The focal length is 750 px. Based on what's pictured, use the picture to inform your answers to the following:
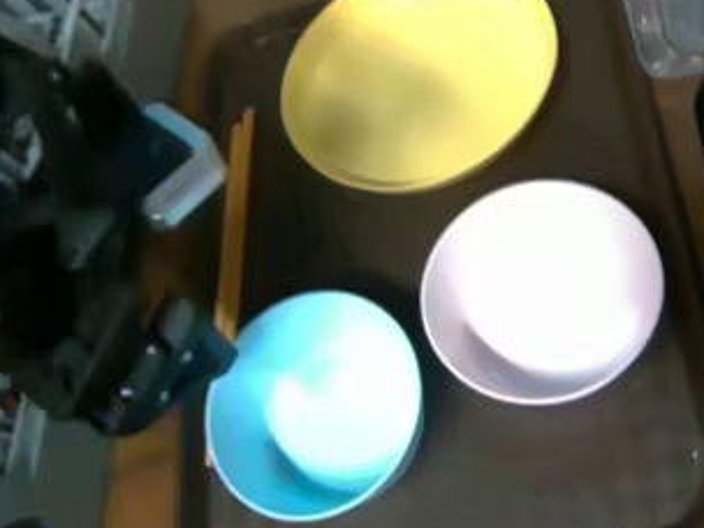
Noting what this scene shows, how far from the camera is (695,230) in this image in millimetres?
397

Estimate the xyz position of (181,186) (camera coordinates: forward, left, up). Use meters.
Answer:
(0.326, 0.071, 0.032)

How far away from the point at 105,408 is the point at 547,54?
0.326 meters

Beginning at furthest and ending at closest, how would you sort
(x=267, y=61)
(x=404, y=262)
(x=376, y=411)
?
(x=267, y=61), (x=404, y=262), (x=376, y=411)

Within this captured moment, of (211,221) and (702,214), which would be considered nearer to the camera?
(702,214)

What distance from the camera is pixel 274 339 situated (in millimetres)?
427

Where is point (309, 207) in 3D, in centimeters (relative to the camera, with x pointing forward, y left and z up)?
(50.0, 2.7, 3.7)

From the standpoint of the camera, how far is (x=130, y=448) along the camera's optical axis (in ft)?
1.559

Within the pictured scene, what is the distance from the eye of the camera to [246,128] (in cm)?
54.6

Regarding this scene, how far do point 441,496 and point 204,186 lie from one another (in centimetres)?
19.9

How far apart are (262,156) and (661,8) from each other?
10.92 inches

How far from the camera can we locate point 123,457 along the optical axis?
1.556 feet

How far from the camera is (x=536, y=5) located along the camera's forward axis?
48.1 cm

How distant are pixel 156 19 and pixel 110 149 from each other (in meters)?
0.320

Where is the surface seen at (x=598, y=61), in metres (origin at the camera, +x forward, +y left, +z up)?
(0.464, -0.155, 0.127)

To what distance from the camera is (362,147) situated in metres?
0.502

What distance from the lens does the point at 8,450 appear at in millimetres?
414

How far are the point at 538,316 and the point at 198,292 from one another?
0.225m

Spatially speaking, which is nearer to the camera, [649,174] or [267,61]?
[649,174]

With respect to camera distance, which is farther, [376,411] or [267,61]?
[267,61]

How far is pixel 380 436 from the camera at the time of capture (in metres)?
0.411

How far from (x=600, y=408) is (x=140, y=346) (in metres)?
0.227

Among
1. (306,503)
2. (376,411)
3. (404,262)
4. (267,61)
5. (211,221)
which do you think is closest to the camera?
(306,503)
